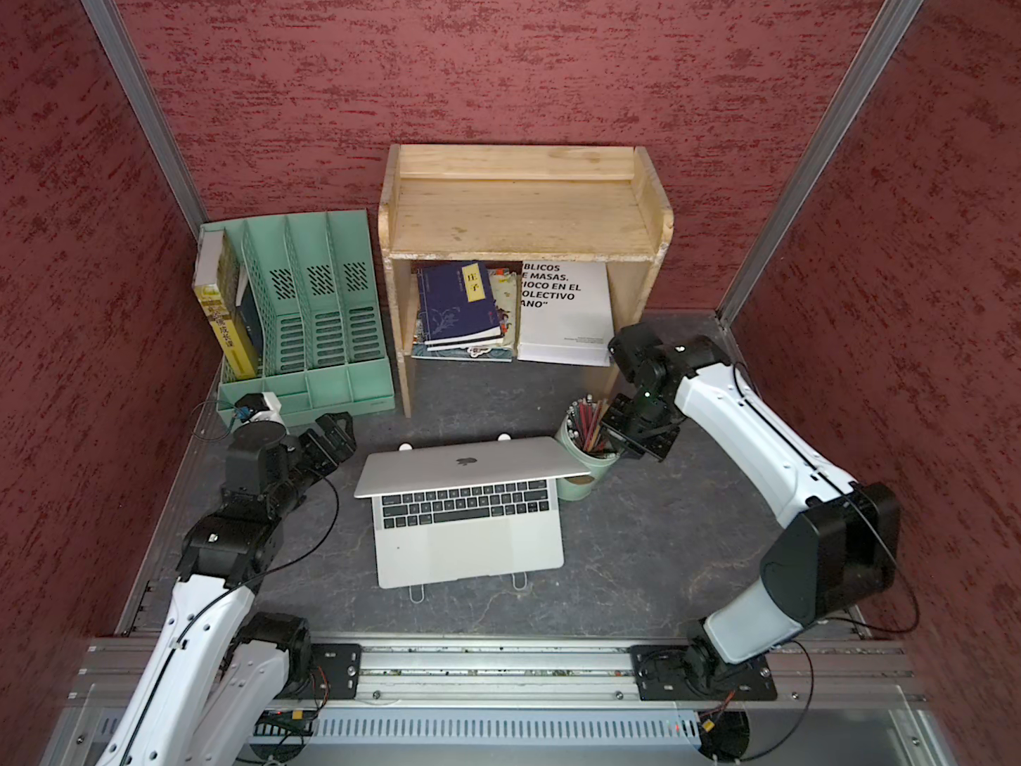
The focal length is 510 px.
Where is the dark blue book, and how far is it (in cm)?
(457, 302), 90.8 cm
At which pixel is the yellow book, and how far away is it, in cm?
(216, 278), 91.2 cm
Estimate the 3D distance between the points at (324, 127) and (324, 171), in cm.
8.4
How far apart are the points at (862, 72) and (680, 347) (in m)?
0.637
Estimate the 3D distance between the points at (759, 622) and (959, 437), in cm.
41.1
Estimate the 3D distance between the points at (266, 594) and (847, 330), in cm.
108.2
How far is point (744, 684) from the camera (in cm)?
74.5
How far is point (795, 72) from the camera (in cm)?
85.0
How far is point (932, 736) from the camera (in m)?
0.718
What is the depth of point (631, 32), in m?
0.795
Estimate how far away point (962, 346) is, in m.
0.685
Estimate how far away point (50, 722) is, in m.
0.706
